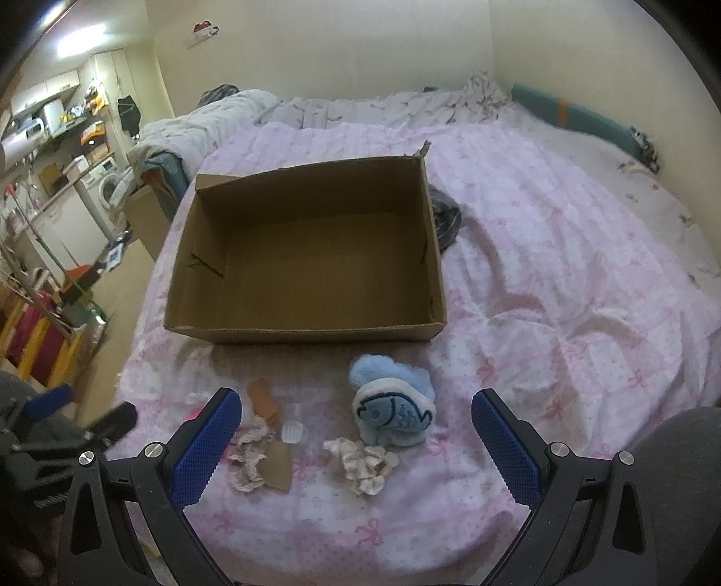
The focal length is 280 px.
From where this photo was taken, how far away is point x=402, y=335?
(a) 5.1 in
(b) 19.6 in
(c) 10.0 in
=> c
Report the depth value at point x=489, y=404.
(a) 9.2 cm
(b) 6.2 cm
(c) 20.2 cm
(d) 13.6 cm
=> a
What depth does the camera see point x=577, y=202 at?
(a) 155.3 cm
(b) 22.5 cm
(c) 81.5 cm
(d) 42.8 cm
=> d
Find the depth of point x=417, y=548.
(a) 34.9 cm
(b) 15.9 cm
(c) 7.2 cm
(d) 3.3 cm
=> b
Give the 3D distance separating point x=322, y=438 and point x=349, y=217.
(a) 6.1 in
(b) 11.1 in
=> b
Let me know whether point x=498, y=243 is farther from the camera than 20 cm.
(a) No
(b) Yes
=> b
